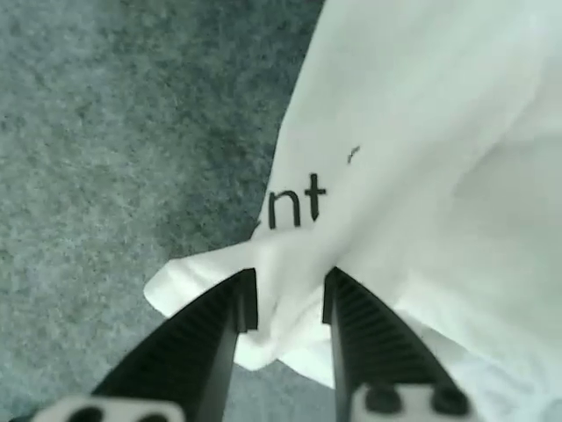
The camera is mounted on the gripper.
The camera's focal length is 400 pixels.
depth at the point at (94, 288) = 7 inches
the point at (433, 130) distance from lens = 5 inches
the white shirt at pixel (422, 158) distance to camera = 5 inches
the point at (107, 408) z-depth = 3 inches
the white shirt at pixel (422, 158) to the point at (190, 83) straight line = 3 inches
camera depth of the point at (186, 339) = 4 inches
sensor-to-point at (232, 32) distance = 5 inches
